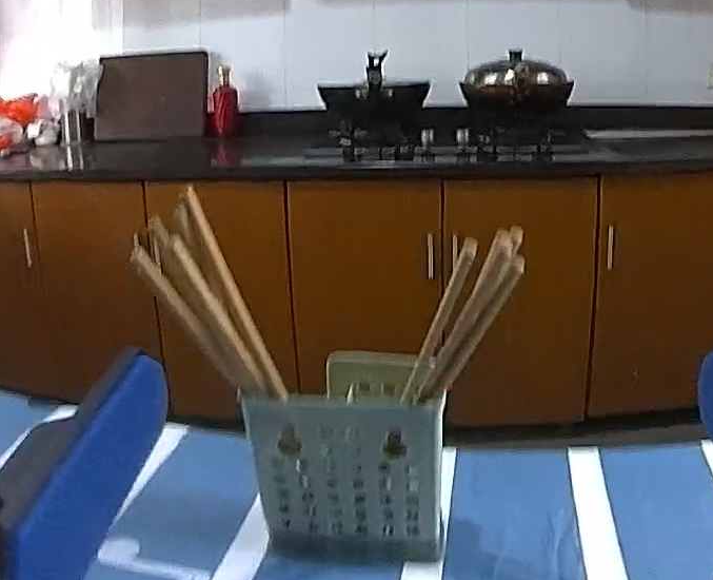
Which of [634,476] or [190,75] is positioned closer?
[634,476]

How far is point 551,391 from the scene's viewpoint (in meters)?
1.64

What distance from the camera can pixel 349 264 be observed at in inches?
62.30

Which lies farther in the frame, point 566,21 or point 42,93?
point 42,93

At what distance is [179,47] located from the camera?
2026 millimetres

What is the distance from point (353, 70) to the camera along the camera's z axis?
1973 mm

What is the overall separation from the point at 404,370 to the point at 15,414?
458 mm

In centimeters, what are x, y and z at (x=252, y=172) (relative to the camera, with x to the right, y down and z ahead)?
(-25.5, -27.8, 154.1)

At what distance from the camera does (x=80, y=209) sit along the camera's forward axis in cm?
163.0

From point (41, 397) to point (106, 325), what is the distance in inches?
15.95

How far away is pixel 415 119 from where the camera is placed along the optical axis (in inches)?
67.59

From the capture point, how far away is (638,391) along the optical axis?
1.61 metres

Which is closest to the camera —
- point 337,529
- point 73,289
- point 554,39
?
point 337,529

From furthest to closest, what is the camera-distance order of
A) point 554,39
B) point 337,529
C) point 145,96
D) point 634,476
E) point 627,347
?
1. point 145,96
2. point 554,39
3. point 627,347
4. point 634,476
5. point 337,529

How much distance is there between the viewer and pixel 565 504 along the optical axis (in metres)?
0.50

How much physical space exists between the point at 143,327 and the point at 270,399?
1.41m

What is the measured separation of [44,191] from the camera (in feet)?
5.35

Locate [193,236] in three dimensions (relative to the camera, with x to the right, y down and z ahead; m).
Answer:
(-0.092, -0.028, 0.358)

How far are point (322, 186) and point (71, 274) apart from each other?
2.536ft

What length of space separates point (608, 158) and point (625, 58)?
2.122 feet

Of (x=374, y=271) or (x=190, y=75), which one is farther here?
(x=190, y=75)

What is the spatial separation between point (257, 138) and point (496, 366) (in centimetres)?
100.1

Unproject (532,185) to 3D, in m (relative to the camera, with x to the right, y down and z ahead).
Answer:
(0.412, -0.242, 1.469)
